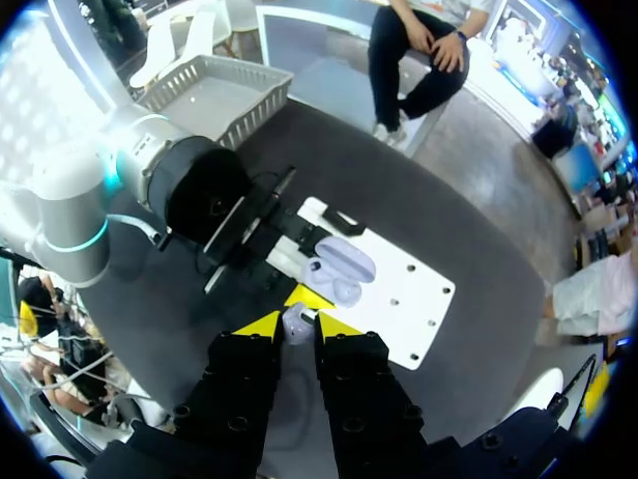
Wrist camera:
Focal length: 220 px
The additional distance from the camera to the surface at (302, 127), beyond the surface at (269, 224), is 20 cm.
The additional distance from the camera to the surface at (394, 337), beyond the surface at (309, 272), is 13 cm.
The additional distance from the camera to the surface at (462, 125), beyond the surface at (224, 204), is 120 cm.
The 3D distance between the surface at (462, 125) and the surface at (269, 224) comes to 194 cm.
